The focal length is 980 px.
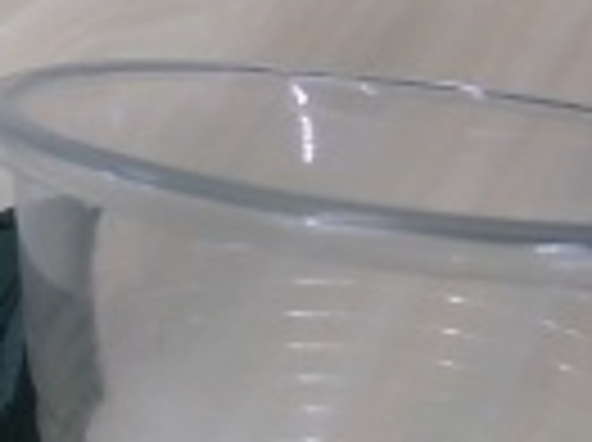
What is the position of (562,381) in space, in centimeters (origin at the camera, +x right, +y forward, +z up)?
(1.6, 6.1, -1.0)

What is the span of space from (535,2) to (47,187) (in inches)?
11.28

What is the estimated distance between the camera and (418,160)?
0.13m

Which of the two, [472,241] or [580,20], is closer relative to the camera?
[472,241]

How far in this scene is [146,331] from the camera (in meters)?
0.06

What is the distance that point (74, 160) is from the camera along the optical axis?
0.204ft

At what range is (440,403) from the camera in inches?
2.39

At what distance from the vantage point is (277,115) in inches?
4.92

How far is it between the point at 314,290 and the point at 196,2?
25.8 cm

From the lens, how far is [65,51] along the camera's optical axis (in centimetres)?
28.1

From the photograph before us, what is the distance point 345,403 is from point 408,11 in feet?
0.87

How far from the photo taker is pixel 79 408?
2.78 inches

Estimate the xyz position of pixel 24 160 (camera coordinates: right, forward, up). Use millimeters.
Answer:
(-18, 66, 4)

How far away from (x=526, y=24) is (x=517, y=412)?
0.893 feet

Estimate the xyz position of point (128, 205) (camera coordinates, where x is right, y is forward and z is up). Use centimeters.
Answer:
(-1.0, 6.1, 0.1)

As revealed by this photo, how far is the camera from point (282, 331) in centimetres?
6.0

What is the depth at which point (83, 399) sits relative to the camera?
0.230ft

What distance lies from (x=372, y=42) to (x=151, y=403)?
0.807ft

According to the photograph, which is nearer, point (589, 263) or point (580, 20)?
point (589, 263)
